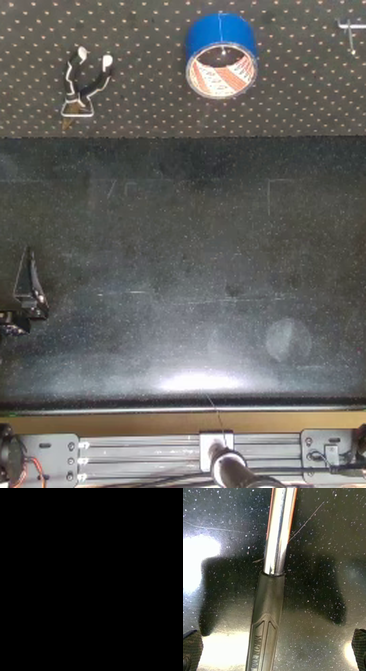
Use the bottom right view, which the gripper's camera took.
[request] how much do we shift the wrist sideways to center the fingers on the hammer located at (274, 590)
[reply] left: 0.2 cm
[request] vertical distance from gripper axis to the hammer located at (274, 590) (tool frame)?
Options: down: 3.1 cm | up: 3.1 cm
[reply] up: 3.1 cm
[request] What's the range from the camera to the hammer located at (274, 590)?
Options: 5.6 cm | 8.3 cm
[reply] 8.3 cm
